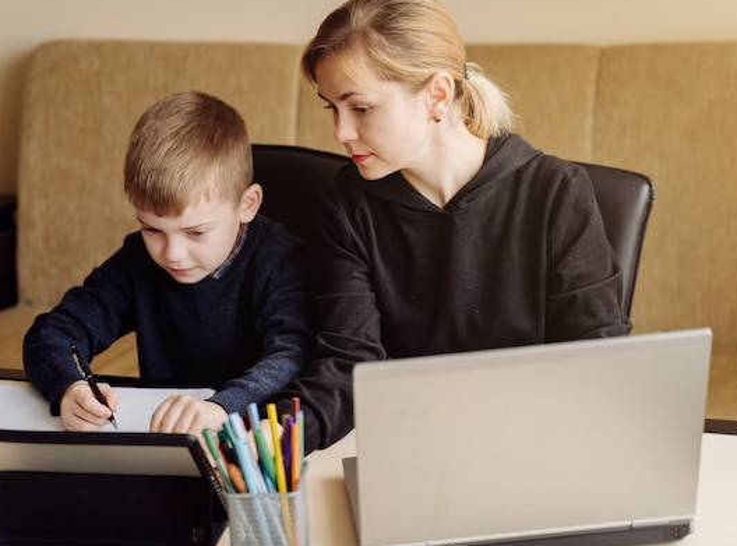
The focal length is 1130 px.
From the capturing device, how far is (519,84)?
2.37 meters

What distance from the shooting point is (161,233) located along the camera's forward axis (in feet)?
4.77

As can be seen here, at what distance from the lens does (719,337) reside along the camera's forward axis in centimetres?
230

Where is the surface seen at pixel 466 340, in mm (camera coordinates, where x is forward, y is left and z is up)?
(1508, -131, -89)

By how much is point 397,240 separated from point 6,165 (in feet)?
5.67

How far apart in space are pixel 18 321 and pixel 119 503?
159cm

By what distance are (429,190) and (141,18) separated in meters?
1.44

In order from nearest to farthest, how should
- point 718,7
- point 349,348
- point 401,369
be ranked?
1. point 401,369
2. point 349,348
3. point 718,7

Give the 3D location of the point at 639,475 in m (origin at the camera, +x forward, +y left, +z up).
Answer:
(1.01, -0.24, -0.18)

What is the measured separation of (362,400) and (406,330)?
0.60 meters

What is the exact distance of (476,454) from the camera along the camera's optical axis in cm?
97

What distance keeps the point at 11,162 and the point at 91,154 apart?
43cm

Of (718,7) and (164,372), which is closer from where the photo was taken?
(164,372)

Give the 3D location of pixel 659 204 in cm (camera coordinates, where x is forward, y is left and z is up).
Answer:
(229, -59, 14)

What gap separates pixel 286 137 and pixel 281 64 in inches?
6.6

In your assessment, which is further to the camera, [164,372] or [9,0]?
[9,0]

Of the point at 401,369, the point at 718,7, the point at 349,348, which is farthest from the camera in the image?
the point at 718,7

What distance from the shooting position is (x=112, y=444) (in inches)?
40.1

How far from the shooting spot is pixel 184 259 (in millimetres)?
1462

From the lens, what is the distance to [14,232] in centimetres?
271

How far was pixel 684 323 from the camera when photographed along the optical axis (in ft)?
7.57

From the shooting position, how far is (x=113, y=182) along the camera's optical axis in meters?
2.58

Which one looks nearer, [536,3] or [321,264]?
[321,264]
